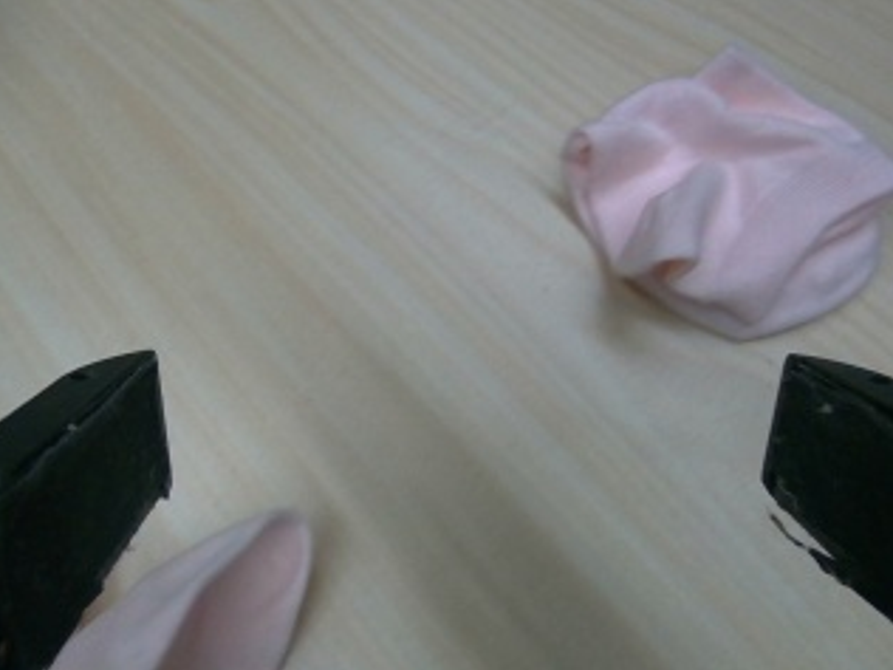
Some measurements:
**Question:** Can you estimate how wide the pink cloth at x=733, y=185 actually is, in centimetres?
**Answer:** 9.0cm

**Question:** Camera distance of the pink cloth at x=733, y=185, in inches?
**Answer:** 7.1in

